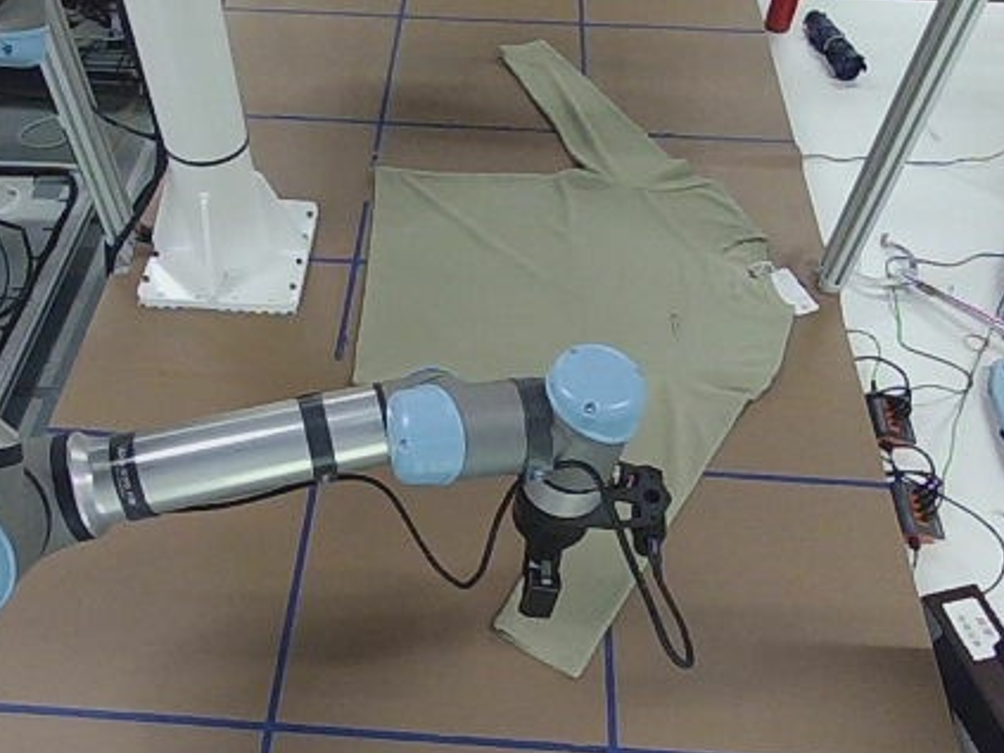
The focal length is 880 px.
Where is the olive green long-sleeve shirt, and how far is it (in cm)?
(634, 248), 150.0 cm
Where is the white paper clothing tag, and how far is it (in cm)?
(789, 286), 144.0 cm
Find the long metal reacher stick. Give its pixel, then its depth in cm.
(903, 264), 162.5 cm
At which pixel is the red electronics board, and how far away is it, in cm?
(888, 412), 137.6 cm
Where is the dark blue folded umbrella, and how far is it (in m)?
(824, 34), 2.039 m
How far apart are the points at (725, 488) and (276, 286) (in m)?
0.76
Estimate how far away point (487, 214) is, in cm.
154.9
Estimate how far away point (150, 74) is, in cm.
117.3
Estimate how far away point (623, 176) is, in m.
1.60
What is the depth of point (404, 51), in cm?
186.0
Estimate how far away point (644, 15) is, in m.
1.97
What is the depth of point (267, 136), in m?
1.69
